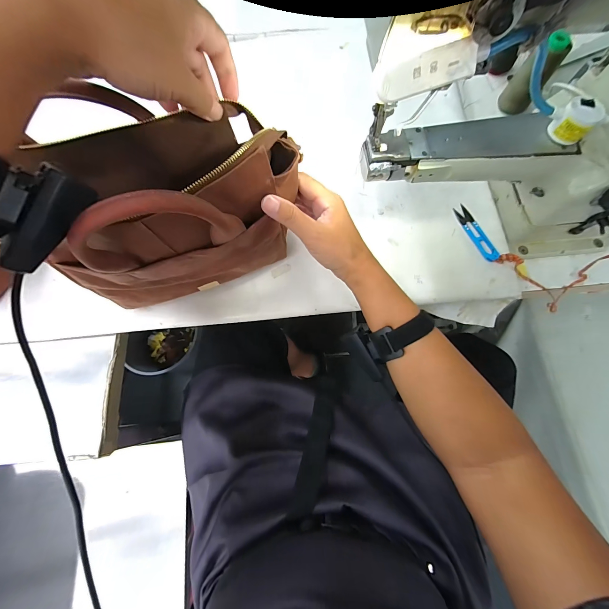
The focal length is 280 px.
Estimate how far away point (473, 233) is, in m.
0.431
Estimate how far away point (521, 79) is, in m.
0.458
